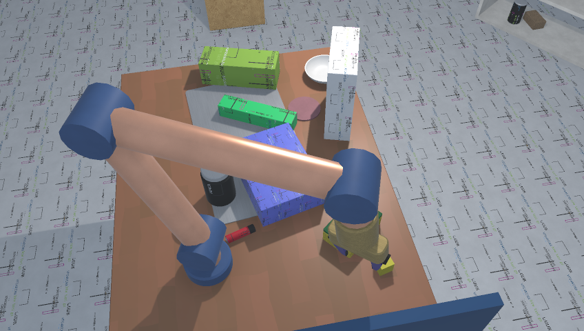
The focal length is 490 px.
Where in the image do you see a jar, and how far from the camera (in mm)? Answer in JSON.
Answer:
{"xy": [218, 187], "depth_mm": 1042}

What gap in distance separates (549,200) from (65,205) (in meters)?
1.946

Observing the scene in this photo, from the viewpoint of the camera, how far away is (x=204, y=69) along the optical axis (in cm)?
131.1

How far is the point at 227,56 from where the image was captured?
131.3 centimetres

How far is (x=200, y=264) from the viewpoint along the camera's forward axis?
92.7cm

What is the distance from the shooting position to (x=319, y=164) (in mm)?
688

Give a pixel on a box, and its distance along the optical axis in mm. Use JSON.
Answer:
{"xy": [341, 83], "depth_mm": 1074}

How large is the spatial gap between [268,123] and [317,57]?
11.06 inches

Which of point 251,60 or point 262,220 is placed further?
point 251,60

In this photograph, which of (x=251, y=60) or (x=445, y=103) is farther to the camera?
(x=445, y=103)

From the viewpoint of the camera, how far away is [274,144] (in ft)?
3.713

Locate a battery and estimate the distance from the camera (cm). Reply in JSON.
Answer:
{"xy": [240, 233], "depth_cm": 104.4}

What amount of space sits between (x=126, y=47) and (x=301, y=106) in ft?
5.369

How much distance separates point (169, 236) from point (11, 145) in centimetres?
150.2

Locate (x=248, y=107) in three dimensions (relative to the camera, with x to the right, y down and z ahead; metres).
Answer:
(-0.111, -0.148, 1.242)

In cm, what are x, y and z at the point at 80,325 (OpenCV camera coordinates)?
(-72.1, 54.4, 166.6)

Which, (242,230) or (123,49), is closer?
(242,230)

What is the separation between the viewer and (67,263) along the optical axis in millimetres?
1811

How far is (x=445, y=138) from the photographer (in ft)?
7.076

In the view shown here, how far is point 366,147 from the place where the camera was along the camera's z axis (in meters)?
1.209
